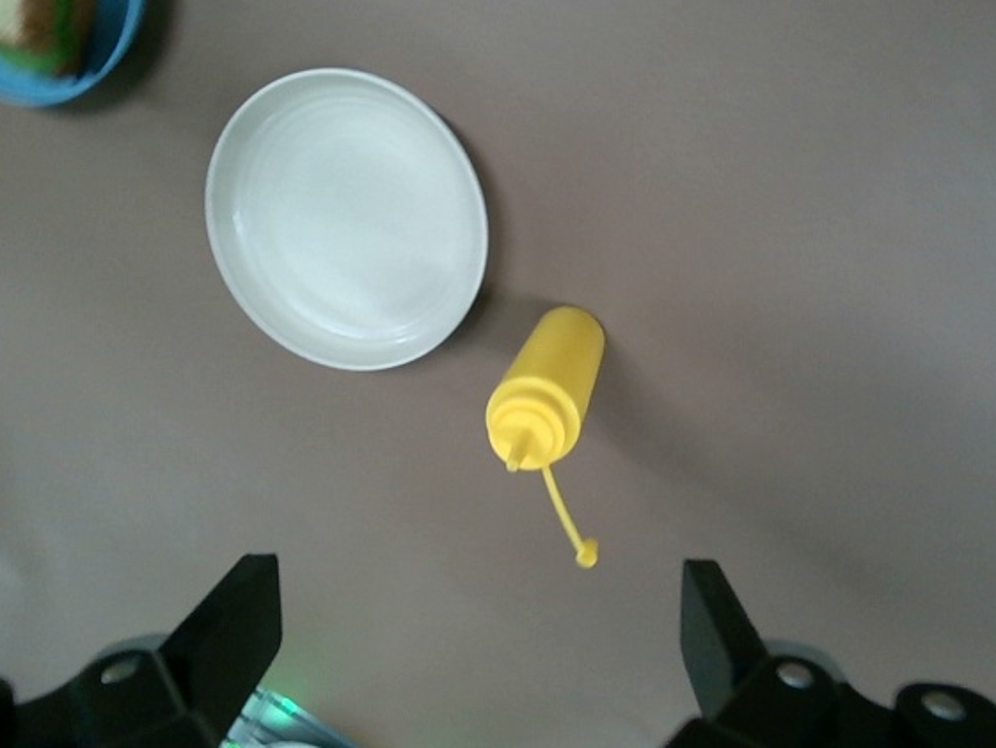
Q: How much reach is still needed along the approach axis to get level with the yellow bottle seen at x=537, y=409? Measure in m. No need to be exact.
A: about 0.16 m
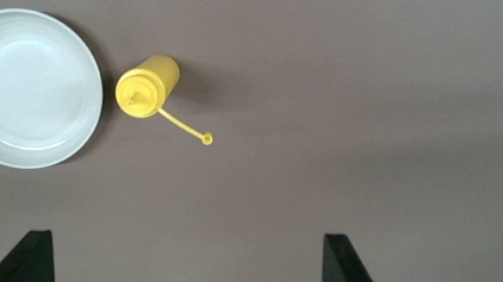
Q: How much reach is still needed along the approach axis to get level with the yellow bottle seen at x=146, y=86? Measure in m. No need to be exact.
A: about 0.27 m
